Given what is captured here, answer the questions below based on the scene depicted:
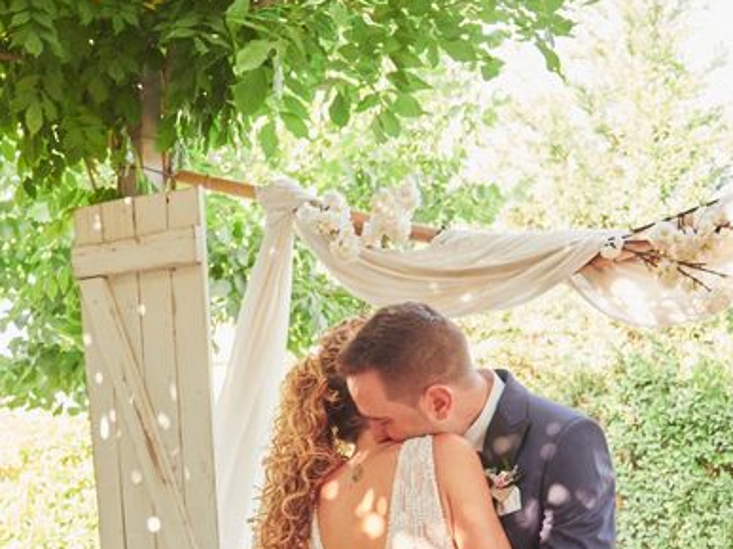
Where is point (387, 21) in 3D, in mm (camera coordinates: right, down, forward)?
(58, -698, 3650)

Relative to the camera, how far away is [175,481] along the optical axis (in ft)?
10.9

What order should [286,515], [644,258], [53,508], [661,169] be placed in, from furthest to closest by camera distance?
[661,169] → [53,508] → [644,258] → [286,515]

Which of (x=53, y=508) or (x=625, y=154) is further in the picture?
(x=625, y=154)

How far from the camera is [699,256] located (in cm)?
315

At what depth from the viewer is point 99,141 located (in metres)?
3.73

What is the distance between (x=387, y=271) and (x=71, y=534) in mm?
5261

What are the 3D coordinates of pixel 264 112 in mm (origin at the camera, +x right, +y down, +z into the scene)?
(-288, -458, 3765)

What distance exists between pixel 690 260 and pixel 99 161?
5.64 ft

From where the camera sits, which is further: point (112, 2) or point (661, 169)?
point (661, 169)

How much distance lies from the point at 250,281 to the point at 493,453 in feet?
5.49

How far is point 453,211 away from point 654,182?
635 cm

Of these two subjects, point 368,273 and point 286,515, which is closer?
point 286,515

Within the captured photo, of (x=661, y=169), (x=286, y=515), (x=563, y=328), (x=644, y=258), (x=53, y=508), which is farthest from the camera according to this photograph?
(x=661, y=169)

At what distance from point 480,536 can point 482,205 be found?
488 centimetres

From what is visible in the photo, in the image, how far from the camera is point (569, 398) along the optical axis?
8.60m

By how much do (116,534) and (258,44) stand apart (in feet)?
4.29

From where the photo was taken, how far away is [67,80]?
3.73 meters

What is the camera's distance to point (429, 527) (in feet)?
7.33

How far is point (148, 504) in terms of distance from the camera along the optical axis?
3.38 meters

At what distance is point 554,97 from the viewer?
46.6 ft

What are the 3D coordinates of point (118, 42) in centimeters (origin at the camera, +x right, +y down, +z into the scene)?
(-68, -64, 371)

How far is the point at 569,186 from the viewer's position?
43.8 feet
